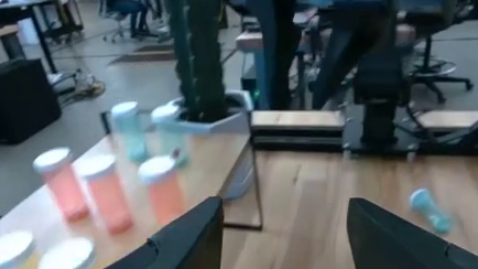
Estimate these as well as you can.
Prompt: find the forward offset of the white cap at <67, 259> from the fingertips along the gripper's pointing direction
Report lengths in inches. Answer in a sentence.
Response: For the fingertips to be even with the white cap at <67, 259>, the arm must advance 2.3in.

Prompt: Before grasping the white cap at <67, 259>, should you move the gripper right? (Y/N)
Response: N

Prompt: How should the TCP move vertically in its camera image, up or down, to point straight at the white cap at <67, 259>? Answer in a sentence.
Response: For the fingers to point right at the white cap at <67, 259>, the wrist-cam view says move down.

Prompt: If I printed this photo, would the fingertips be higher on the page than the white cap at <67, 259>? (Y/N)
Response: Y.

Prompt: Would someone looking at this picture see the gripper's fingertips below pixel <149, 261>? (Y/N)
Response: N.

